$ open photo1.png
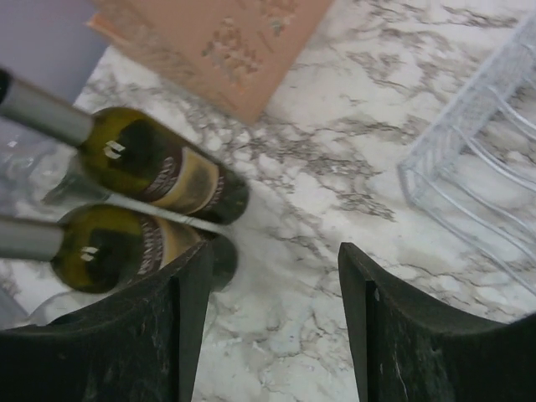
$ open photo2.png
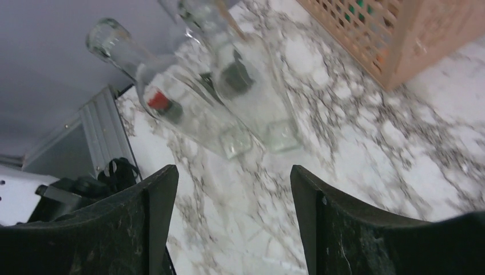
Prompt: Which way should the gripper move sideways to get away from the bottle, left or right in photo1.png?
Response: Right

